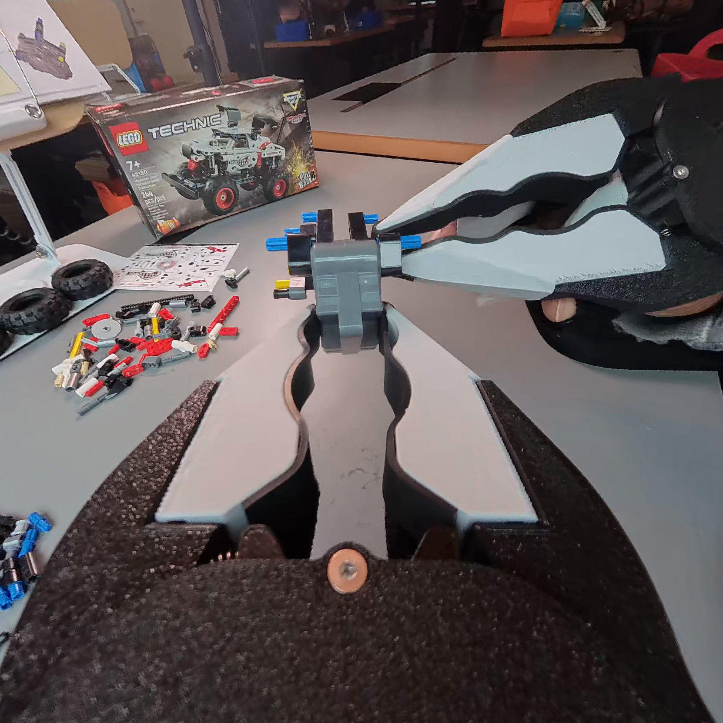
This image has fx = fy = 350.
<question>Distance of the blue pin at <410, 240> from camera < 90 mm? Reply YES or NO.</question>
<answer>NO.</answer>
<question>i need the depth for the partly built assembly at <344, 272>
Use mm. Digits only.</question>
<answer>116</answer>
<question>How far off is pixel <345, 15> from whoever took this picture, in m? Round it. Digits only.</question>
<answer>2.70</answer>
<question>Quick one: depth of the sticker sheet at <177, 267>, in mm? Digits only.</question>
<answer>417</answer>
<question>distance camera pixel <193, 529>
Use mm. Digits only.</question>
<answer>62</answer>
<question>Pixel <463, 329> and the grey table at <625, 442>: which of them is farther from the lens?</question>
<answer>pixel <463, 329></answer>
